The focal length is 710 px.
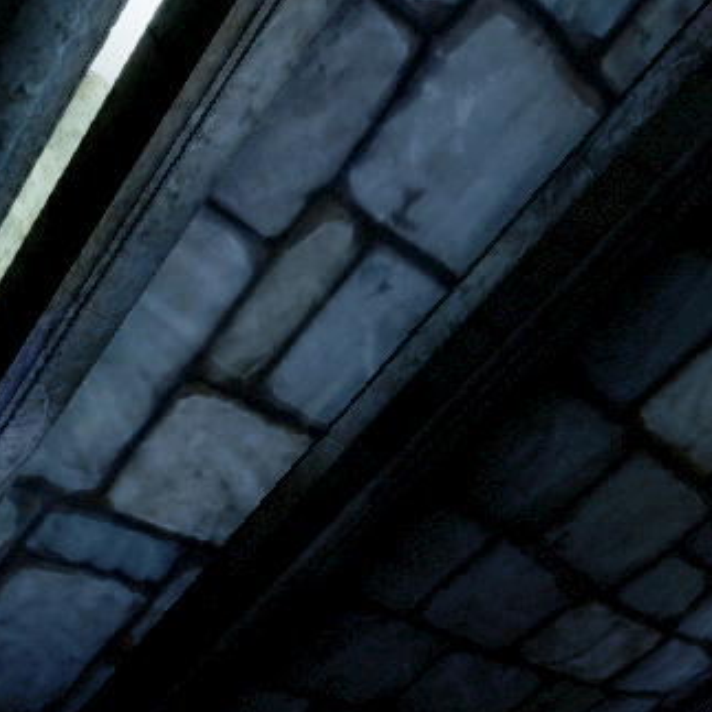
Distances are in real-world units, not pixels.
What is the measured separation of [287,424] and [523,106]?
2.68 feet

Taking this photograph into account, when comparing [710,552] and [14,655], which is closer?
[14,655]

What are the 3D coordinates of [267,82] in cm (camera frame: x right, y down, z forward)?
(-16, -45, 127)

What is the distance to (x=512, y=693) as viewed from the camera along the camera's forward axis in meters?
2.80

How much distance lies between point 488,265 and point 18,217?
28.8 meters

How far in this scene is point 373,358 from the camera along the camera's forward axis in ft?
5.46

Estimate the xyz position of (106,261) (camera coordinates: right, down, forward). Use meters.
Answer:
(-0.47, -0.17, 1.33)

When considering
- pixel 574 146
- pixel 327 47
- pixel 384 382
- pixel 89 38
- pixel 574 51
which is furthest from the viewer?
pixel 384 382

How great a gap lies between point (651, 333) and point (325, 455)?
90 cm

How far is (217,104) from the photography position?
126cm

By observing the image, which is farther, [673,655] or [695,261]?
[673,655]

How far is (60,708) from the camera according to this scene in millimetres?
1927

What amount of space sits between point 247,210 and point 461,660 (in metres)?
1.90

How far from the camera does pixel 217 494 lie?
172cm

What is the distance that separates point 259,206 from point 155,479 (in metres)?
0.68

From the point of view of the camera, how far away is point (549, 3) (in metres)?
1.40

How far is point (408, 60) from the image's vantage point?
136 cm

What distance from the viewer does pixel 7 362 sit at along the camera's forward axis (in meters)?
1.42

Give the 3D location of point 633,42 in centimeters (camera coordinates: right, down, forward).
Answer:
(51, -57, 150)

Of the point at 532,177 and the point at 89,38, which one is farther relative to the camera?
the point at 532,177

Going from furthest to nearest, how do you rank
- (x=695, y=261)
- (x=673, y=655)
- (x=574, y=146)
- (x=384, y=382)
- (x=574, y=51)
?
1. (x=673, y=655)
2. (x=695, y=261)
3. (x=384, y=382)
4. (x=574, y=146)
5. (x=574, y=51)

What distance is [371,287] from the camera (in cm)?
156

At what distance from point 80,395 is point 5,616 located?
716 mm
